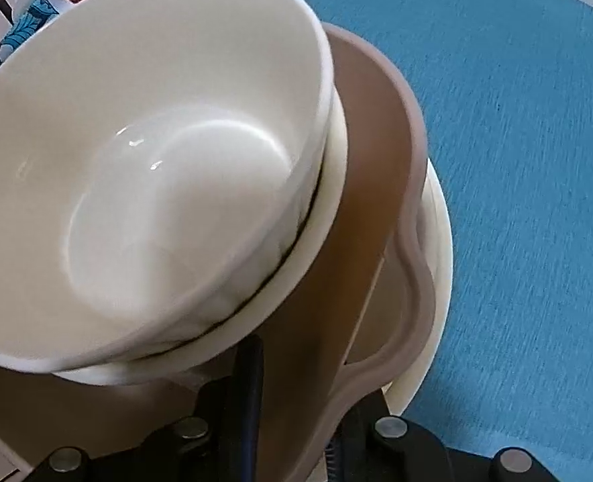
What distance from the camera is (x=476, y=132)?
0.530ft

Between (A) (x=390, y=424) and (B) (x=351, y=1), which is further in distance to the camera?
(B) (x=351, y=1)

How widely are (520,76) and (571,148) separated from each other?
4.3 centimetres

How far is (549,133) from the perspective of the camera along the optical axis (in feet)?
0.523

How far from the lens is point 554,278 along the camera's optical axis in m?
0.140

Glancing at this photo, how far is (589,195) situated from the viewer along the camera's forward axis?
149 millimetres

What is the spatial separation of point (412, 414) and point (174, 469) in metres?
0.091

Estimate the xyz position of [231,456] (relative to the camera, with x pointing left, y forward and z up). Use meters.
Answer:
(0.012, 0.070, -0.041)

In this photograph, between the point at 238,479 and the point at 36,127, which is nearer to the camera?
the point at 238,479

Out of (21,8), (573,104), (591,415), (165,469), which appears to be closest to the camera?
(165,469)

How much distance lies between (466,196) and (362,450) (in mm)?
112

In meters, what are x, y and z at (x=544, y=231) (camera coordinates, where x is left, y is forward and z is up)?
(-0.101, 0.146, 0.004)

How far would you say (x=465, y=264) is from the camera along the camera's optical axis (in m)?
0.144

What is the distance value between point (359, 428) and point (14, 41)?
0.279 m

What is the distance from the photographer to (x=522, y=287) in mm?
140

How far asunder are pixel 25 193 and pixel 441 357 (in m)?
0.163

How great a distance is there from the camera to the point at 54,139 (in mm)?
137

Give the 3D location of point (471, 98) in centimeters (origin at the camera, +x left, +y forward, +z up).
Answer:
(-8.0, 16.7, 6.4)

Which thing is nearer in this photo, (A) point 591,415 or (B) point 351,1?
(A) point 591,415

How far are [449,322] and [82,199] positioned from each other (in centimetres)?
14.6

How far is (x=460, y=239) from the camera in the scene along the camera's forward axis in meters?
0.148

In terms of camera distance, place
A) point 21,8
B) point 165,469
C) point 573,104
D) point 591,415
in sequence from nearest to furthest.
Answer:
1. point 165,469
2. point 591,415
3. point 573,104
4. point 21,8

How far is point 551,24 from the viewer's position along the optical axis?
17.9cm
